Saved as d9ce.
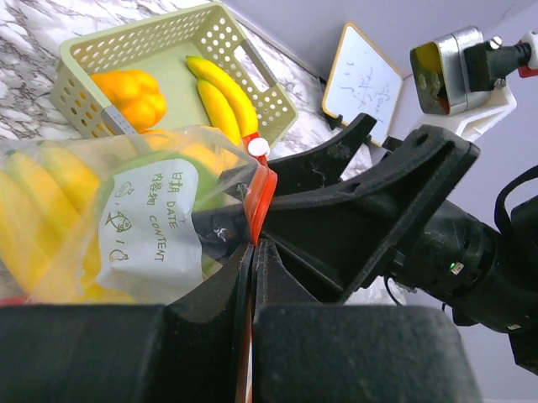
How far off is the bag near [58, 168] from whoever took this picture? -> 6.6 inches
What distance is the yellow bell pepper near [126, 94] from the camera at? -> 12.3 inches
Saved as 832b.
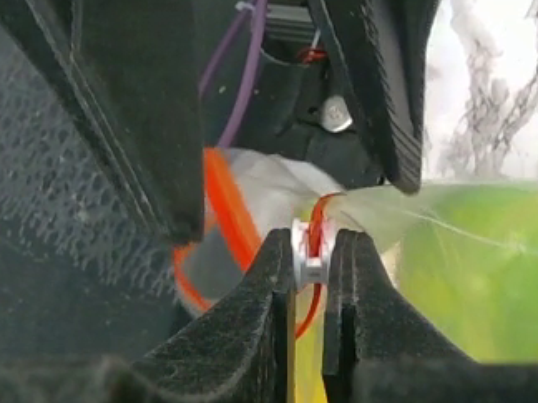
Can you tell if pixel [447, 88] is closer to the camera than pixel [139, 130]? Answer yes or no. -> no
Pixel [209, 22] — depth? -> 22.6 inches
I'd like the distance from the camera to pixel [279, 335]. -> 3.5 inches
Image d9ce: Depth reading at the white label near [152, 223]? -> 5.7 inches
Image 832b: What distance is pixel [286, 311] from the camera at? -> 4.0 inches
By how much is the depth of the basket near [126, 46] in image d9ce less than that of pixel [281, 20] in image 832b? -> 6.8 inches
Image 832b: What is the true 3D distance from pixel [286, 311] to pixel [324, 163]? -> 15.6 inches
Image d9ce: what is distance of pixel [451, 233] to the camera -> 7.0 inches
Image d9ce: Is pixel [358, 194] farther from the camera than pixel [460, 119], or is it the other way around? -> pixel [460, 119]
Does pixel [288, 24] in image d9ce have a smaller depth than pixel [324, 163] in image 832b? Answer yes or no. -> no
